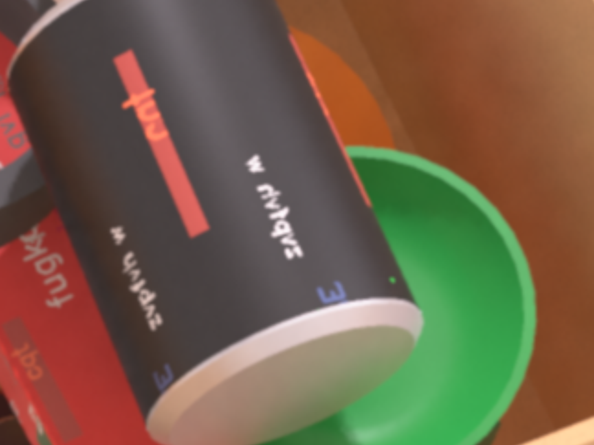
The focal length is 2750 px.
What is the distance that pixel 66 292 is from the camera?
76.0cm

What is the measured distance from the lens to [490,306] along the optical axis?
29.42 inches

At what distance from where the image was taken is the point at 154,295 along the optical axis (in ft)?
2.184

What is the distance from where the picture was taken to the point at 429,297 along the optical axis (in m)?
0.756
